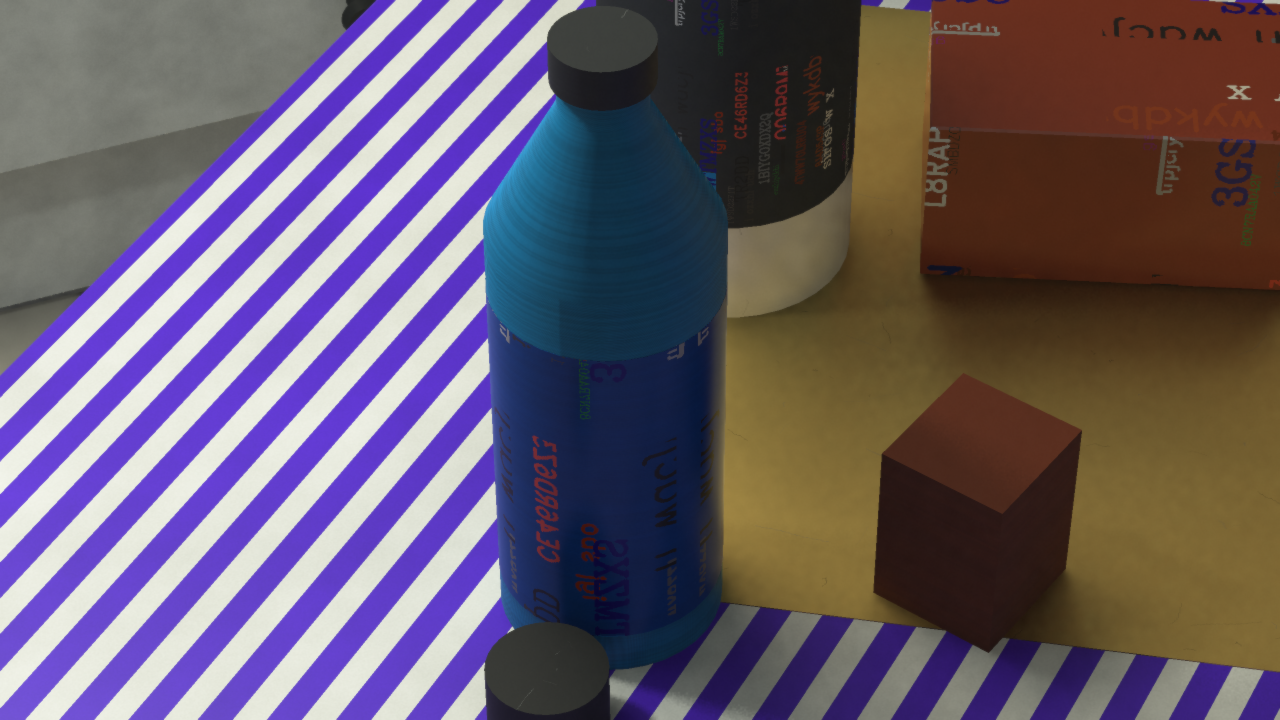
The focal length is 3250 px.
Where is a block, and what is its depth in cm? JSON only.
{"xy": [975, 511], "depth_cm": 96.6}
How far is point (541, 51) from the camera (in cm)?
123.0
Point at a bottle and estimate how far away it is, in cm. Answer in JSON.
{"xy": [608, 356], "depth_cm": 90.9}
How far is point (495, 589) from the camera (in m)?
1.022
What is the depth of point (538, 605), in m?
0.987
